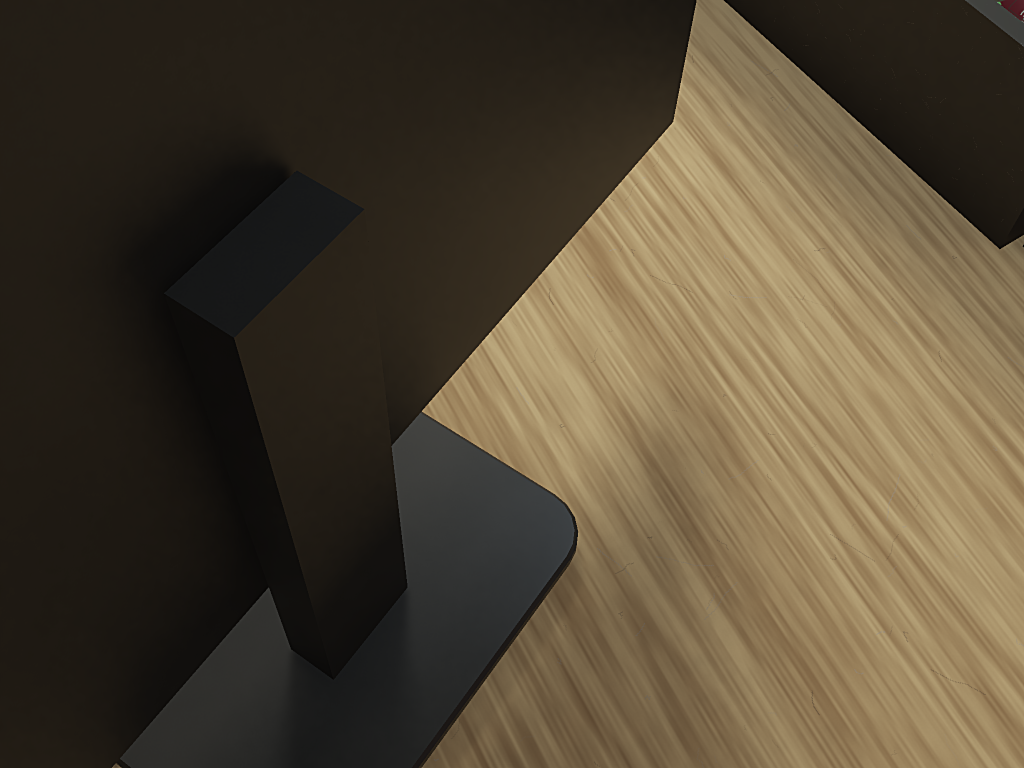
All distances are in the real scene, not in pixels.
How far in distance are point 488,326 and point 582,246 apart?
6.08 inches

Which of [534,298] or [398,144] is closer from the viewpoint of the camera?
[398,144]

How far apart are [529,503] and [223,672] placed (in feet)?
0.539

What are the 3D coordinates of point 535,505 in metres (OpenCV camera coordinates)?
(0.012, 0.060, 0.596)

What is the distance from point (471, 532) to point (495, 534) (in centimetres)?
1.2

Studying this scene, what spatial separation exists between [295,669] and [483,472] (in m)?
0.133

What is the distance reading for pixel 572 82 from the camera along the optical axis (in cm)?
49.8

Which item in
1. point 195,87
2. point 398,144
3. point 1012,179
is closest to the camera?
point 195,87

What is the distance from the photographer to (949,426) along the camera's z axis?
0.639 metres

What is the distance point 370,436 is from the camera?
0.435 meters

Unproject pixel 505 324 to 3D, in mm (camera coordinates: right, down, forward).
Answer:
(-4, -33, 667)

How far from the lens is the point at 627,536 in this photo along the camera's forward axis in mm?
599

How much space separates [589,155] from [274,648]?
10.61 inches

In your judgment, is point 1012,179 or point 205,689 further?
point 1012,179

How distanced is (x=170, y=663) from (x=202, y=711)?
0.093 meters

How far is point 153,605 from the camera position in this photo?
41.7 cm

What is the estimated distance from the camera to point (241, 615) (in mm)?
487

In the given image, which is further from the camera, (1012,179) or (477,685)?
(1012,179)

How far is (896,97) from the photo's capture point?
71.9 centimetres

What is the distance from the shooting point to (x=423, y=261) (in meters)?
0.463

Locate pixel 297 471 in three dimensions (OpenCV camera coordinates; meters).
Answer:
(-0.070, 0.029, 0.396)

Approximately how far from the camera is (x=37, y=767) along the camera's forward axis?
0.405 m

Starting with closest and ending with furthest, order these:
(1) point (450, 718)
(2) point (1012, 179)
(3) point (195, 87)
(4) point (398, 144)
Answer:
(3) point (195, 87) < (4) point (398, 144) < (1) point (450, 718) < (2) point (1012, 179)
